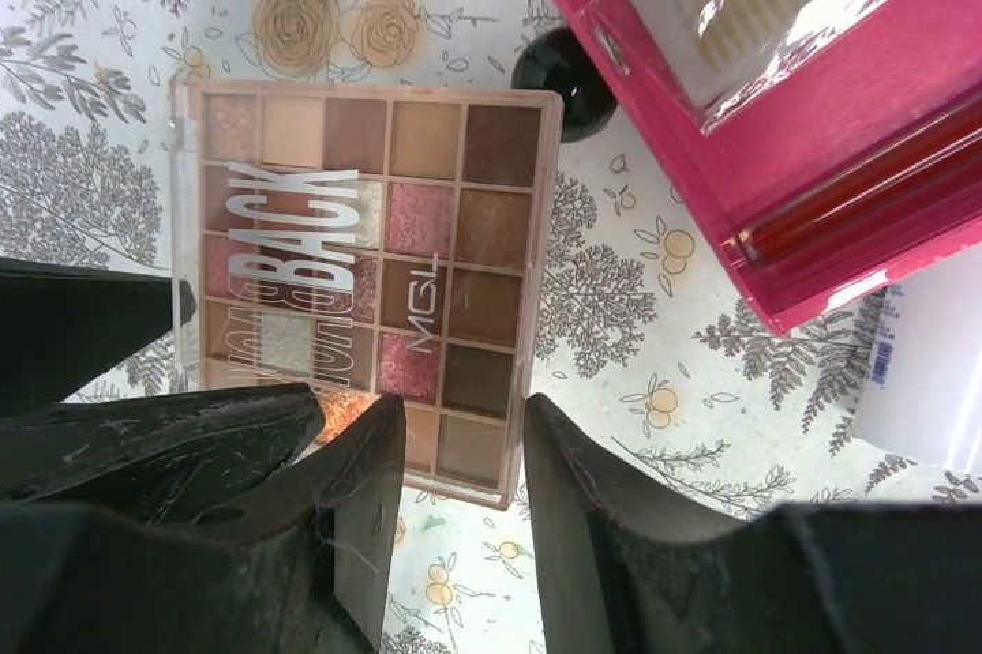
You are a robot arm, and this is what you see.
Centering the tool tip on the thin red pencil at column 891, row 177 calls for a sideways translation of 11 centimeters right.
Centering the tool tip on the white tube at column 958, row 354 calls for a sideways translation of 14 centimeters right.
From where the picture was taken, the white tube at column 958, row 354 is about 17 centimeters away.
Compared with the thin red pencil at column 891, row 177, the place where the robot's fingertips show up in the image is lower.
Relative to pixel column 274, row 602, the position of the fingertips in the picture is higher.
